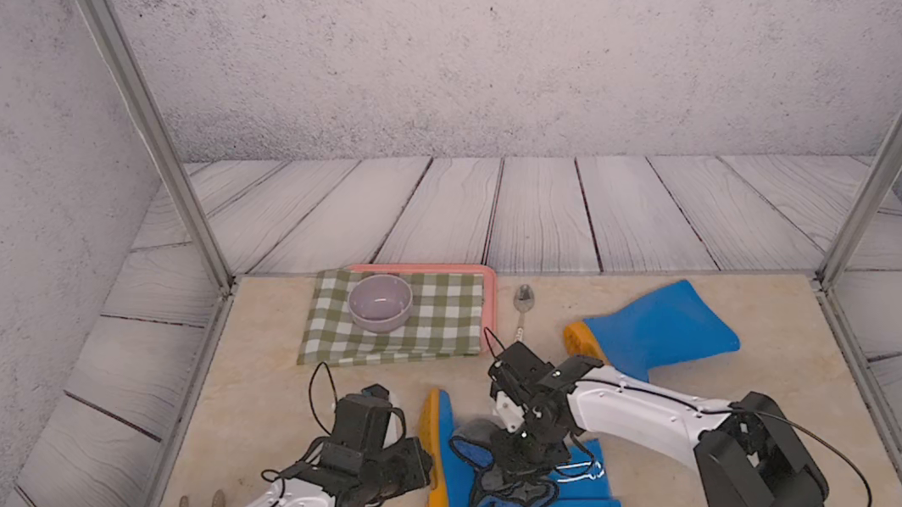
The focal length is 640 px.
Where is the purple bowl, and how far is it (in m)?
(381, 303), 1.139 m
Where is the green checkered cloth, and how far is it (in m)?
(445, 320), 1.160 m
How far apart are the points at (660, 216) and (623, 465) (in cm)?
47.2
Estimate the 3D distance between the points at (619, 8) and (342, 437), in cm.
68.8
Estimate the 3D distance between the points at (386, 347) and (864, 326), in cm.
87.6
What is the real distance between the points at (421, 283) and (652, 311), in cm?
42.9
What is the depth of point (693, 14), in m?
0.90
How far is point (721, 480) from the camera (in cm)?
53.8
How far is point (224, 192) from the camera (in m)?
1.12
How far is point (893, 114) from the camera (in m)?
1.01
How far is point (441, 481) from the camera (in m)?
0.89
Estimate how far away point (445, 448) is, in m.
0.93
